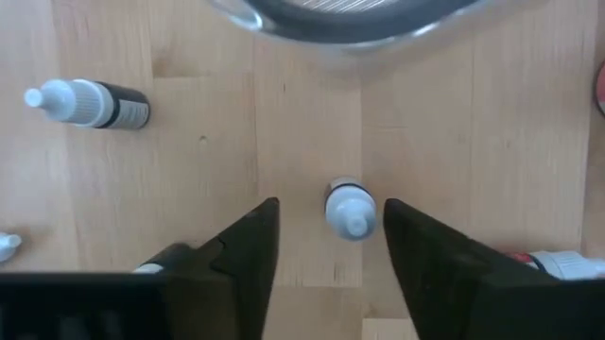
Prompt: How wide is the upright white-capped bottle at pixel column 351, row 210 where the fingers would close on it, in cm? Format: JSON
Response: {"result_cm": 1.7}

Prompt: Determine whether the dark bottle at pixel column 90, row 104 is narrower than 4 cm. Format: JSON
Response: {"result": true}

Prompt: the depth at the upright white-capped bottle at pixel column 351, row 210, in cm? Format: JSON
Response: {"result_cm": 10.1}

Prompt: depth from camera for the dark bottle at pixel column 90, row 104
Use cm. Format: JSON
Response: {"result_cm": 10.8}

